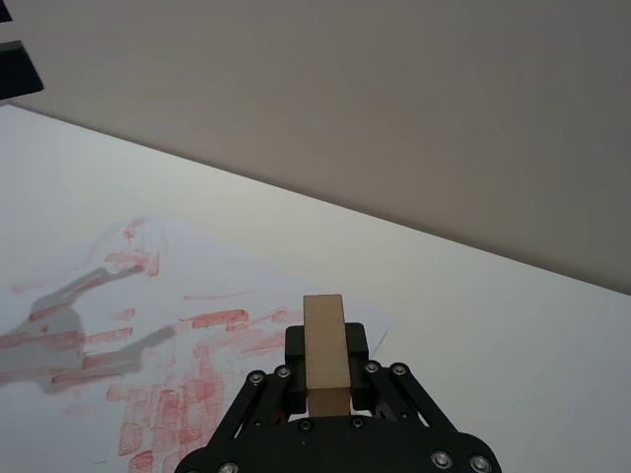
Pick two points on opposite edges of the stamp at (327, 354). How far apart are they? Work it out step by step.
Actual size ~ 1.7 cm
Edge pixels: (305, 356), (349, 354)
Size in pixels = sqrt((349 - 305)**2 + (356 - 354)**2) = 44 px
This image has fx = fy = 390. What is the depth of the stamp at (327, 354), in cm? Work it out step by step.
Depth = focal length * actual size / size in pixels = 390 * 1.7 / 44 = 15.1 cm
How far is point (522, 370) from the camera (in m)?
0.26
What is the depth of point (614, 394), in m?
0.25
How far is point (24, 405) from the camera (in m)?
0.23
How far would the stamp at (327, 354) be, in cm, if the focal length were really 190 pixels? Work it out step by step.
Depth = focal length * actual size / size in pixels = 190 * 1.7 / 44 = 7.3 cm
